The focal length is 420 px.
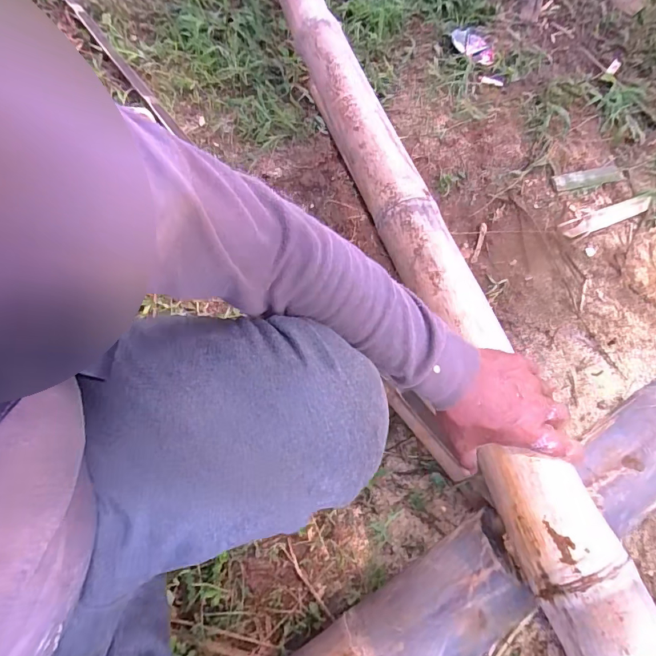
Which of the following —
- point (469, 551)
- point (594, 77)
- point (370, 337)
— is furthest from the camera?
point (594, 77)

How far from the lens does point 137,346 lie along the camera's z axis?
33.4cm

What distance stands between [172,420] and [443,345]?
0.758 ft

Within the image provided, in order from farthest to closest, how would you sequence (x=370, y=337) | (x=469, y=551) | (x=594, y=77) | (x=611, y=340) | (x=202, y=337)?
1. (x=594, y=77)
2. (x=611, y=340)
3. (x=469, y=551)
4. (x=370, y=337)
5. (x=202, y=337)

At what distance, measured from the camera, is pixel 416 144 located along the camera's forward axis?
0.879m

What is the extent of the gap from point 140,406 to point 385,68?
40.16 inches

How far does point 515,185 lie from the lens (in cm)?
82.8

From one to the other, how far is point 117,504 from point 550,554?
359 mm

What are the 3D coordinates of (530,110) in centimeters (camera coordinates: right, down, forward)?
(44.3, -47.9, 90.8)

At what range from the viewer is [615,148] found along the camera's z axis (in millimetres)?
877

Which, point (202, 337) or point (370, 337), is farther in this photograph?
point (370, 337)

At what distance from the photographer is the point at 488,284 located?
73.6 cm

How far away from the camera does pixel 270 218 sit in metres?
0.287

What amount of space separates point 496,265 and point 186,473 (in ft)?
2.128

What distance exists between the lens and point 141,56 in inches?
42.48

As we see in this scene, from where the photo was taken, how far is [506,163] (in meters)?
0.865

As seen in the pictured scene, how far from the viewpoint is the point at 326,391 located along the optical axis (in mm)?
274

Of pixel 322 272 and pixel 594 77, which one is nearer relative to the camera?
pixel 322 272

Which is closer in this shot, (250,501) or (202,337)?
(250,501)

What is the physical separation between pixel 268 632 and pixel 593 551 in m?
0.378

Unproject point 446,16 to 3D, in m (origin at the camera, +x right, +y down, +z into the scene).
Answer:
(0.307, -0.812, 1.061)

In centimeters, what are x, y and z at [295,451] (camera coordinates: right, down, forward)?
(-2.0, 7.5, 26.5)

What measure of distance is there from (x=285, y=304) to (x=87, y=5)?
138.3cm
